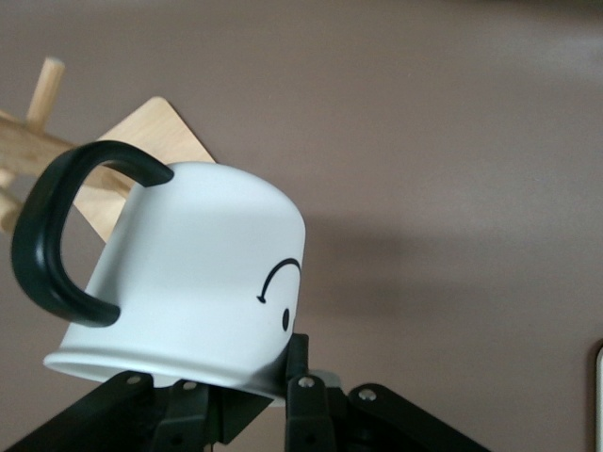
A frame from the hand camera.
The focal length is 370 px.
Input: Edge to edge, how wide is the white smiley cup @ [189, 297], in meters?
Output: Around 0.094 m.
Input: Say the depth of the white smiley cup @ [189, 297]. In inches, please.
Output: Around 4.6 in.
